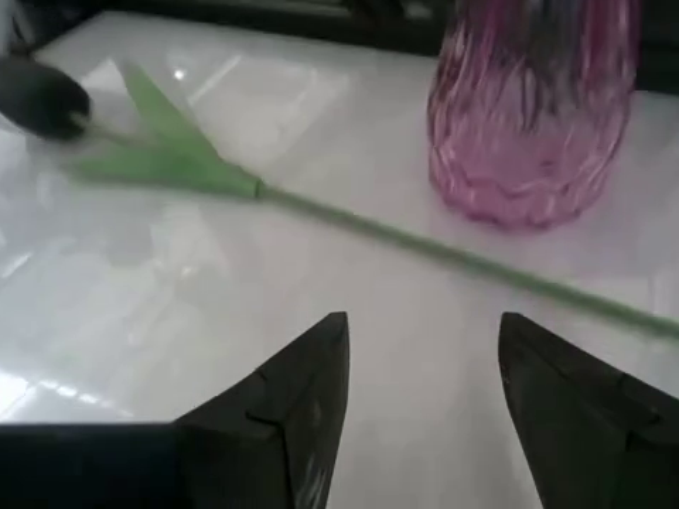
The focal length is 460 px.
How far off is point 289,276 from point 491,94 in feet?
0.314

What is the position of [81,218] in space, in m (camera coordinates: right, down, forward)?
(-0.112, -0.016, 0.210)

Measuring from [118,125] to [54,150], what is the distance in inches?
1.31

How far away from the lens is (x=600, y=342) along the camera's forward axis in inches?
5.15

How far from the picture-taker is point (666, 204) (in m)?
0.159

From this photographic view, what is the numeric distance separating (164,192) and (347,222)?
0.290 feet

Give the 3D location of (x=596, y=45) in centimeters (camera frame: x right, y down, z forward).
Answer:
(7.9, -6.4, 13.2)

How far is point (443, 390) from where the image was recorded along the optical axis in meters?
0.131

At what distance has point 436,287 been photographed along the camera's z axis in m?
0.155

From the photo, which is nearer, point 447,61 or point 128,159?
point 447,61

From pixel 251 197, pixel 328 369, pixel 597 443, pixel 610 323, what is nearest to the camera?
pixel 597 443

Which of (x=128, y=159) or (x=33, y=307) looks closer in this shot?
(x=33, y=307)

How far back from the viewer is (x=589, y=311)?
0.454ft

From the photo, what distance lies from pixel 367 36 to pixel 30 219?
0.638 ft

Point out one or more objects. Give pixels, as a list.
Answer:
- pink vase [535, 113]

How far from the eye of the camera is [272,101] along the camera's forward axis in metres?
0.249

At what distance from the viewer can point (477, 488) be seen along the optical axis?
0.113m

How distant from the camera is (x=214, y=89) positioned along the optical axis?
26.6 centimetres
